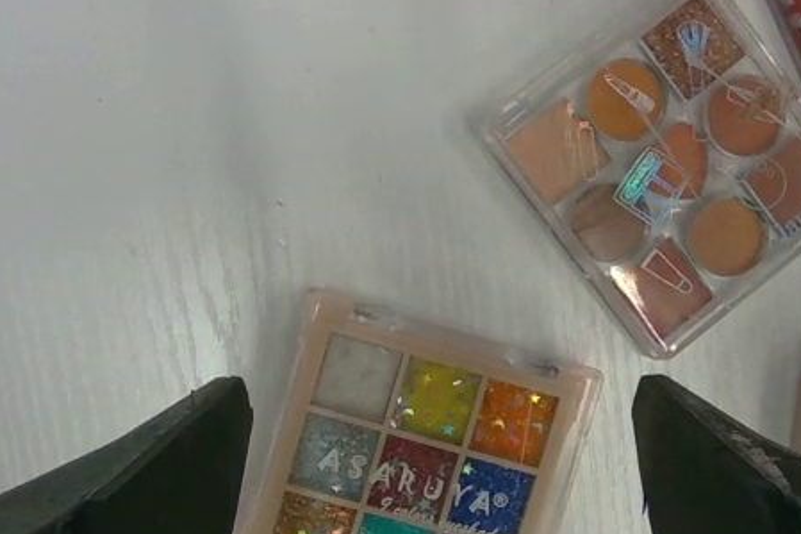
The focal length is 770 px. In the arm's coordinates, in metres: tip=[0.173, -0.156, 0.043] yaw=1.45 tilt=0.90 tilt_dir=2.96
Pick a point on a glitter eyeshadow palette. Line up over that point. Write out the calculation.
Glitter eyeshadow palette: at (409, 502)
Spot straight below the gripper: (433, 380)
Error right in the picture ≈ -0.007 m
Error up in the picture ≈ -0.028 m
Picture right, in the arm's axes = (cos(yaw), sin(yaw)) = (cos(1.45), sin(1.45)) = (0.121, 0.993)
Picture up, in the arm's axes = (-sin(yaw), cos(yaw)) = (-0.993, 0.121)
Move = error right × picture right + error up × picture up = -0.007 × (0.121, 0.993) + (-0.028) × (-0.993, 0.121) = (0.027, -0.010) m
New position = tip + move = (0.173, -0.156) + (0.027, -0.010) = (0.200, -0.166) m
Length of the move = √(0.027² + (-0.010)²) = 0.029 m
Lined up before the move (within 0.02 m)? 0.029 ≥ 0.02, so no
